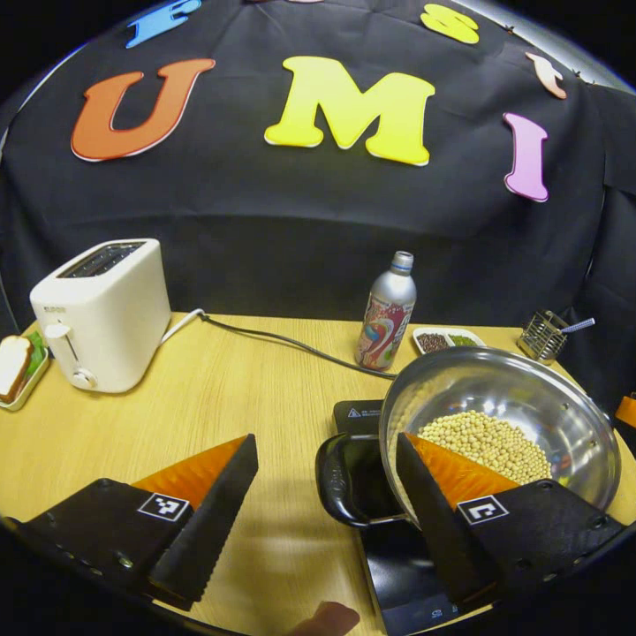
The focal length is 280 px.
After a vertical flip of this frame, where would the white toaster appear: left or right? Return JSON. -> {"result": "left"}
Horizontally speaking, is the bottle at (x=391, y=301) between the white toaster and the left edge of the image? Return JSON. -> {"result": "no"}
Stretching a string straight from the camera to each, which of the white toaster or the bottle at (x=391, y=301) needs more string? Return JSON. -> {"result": "the bottle"}
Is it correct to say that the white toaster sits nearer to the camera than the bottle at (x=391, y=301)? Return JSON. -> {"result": "yes"}
